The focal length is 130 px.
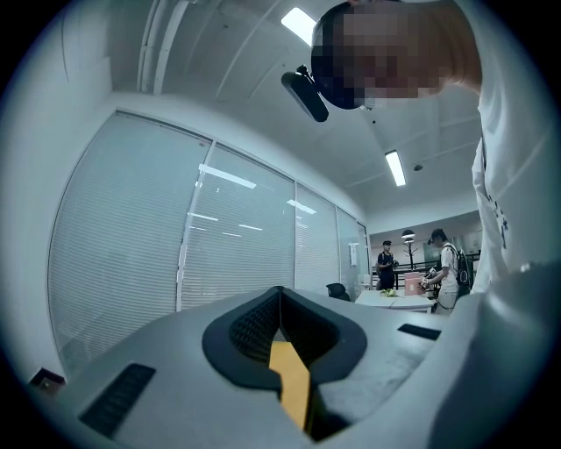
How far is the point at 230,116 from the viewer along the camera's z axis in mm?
1302

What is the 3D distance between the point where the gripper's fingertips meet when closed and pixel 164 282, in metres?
1.05

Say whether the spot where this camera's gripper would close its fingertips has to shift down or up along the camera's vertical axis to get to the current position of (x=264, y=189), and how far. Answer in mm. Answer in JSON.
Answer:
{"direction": "up", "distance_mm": 437}

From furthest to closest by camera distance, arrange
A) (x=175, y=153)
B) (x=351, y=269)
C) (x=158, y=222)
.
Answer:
(x=351, y=269), (x=175, y=153), (x=158, y=222)

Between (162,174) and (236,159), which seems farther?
(236,159)

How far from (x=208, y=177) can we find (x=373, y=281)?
16.357 feet

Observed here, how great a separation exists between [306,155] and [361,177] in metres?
1.91

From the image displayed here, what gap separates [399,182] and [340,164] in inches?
54.88

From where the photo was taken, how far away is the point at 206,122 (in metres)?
1.09

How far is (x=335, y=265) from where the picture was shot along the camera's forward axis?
6.758 feet

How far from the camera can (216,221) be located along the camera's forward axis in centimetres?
102.3

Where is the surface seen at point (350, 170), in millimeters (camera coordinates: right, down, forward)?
(1740, -1359, 2939)

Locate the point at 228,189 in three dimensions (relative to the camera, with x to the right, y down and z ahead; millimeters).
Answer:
(-475, -322, 1142)

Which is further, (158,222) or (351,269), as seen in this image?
(351,269)

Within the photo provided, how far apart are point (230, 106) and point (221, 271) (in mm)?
1959

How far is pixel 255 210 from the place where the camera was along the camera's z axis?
1.29 metres

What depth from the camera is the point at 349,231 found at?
2.69m

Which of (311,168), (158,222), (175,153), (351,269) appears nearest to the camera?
(158,222)

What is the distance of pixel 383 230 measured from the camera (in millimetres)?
3463

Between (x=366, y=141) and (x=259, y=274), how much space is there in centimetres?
306.0

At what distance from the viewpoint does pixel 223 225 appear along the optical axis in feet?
3.46

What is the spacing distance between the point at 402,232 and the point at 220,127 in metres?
5.49

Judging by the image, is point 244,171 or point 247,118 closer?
point 244,171

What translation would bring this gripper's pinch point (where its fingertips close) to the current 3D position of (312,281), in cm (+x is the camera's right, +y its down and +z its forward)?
(41.1, 67.9, 151.2)

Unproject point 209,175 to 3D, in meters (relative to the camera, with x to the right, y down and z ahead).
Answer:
(-0.620, -0.434, 1.046)

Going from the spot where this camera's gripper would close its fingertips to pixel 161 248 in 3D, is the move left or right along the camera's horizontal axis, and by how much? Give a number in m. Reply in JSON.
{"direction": "left", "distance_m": 0.833}

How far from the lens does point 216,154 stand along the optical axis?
43.80 inches
